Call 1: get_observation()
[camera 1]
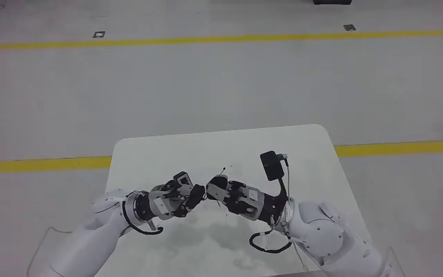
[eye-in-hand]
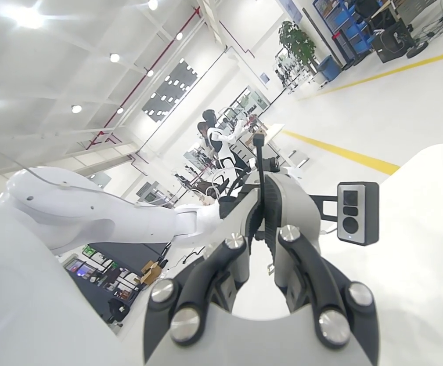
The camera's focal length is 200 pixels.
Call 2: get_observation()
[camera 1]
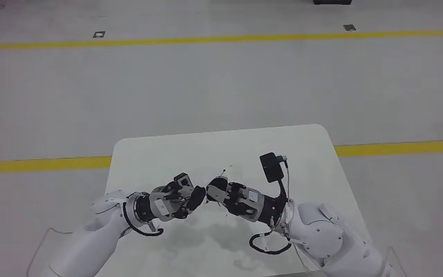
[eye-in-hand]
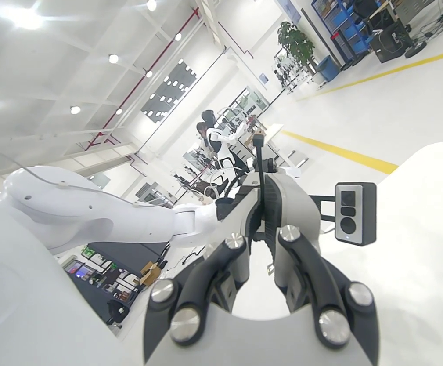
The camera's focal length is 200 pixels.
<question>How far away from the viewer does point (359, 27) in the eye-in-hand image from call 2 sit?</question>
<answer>Depth: 11.6 feet.</answer>
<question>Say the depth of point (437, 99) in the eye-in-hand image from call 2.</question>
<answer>Looks like 4.6 feet.</answer>
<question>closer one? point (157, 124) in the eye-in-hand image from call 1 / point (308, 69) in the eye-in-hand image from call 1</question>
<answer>That would be point (308, 69) in the eye-in-hand image from call 1.</answer>
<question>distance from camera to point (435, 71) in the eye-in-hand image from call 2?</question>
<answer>Approximately 5.4 feet.</answer>
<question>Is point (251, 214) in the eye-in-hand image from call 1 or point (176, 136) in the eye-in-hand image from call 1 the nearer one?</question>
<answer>Point (251, 214) in the eye-in-hand image from call 1.</answer>
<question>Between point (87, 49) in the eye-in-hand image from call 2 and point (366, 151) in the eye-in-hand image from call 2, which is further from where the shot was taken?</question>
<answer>That would be point (87, 49) in the eye-in-hand image from call 2.</answer>
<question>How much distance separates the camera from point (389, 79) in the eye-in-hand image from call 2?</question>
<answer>Somewhere near 7.5 feet.</answer>
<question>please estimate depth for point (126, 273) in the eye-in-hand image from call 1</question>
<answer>Close to 14.9 feet.</answer>
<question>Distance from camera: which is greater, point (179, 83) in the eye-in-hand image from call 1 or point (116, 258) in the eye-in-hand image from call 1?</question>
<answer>Point (179, 83) in the eye-in-hand image from call 1, by depth.</answer>
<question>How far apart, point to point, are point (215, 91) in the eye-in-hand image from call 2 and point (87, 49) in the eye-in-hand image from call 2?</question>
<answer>Roughly 10.5 feet.</answer>
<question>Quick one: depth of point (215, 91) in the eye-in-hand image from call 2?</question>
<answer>About 22.2 feet from the camera.</answer>
